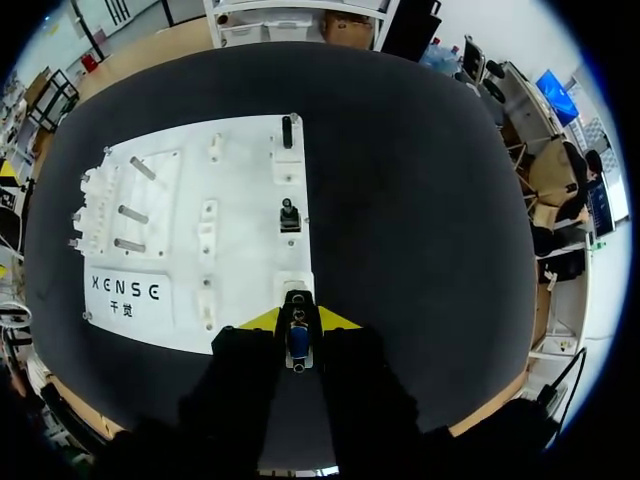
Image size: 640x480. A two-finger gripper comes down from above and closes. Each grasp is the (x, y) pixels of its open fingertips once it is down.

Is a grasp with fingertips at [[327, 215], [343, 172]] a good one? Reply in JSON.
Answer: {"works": false, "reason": "misses"}

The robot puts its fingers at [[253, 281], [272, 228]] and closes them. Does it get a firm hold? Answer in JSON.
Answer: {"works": false, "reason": "finger_hits_object"}

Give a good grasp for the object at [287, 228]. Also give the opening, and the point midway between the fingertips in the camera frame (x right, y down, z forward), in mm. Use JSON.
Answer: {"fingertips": [[268, 220], [312, 221]], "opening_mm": 38, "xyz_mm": [-16, -11, 186]}

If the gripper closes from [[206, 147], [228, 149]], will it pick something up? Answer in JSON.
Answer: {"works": true}

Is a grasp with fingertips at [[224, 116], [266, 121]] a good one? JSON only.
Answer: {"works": false, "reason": "misses"}

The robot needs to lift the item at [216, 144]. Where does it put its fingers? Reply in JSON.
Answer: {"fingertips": [[204, 147], [231, 150]]}

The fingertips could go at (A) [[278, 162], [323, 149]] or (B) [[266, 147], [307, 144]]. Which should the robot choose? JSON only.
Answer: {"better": "B", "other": "misses"}

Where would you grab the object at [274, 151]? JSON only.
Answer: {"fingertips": [[264, 144], [309, 144]]}

